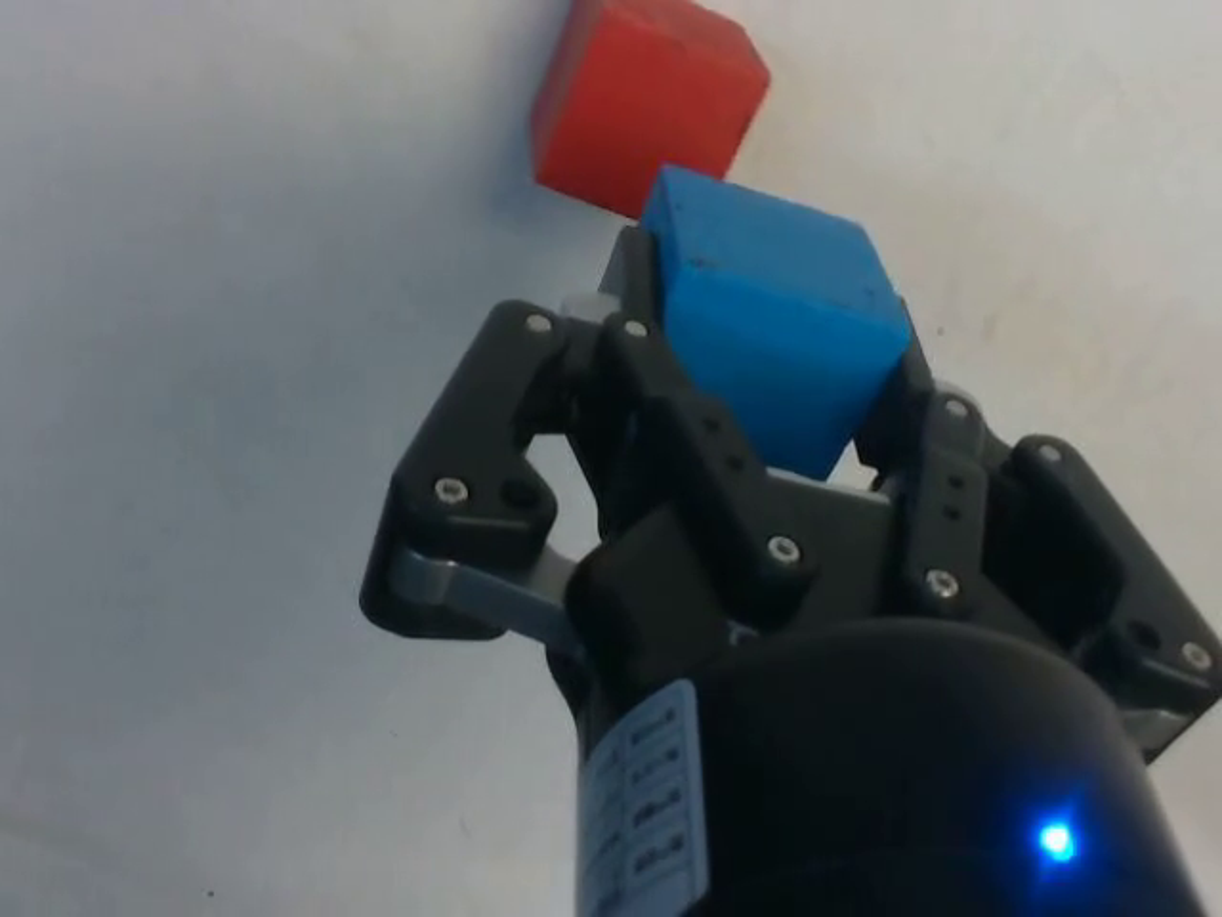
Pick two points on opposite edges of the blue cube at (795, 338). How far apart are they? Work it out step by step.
Actual size ~ 4.5 cm
Opposite edges: (662, 294), (891, 370)
Apparent size = sqrt((891 - 662)**2 + (370 - 294)**2) = 241 px
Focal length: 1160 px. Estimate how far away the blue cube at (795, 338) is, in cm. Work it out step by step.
Depth = focal length * actual size / apparent size = 1160 * 4.5 / 241 = 21.7 cm
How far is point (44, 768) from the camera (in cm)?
50.7
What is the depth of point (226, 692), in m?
0.487
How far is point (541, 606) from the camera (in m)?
0.153
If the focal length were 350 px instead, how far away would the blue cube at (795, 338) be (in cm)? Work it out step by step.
Depth = focal length * actual size / apparent size = 350 * 4.5 / 241 = 6.5 cm
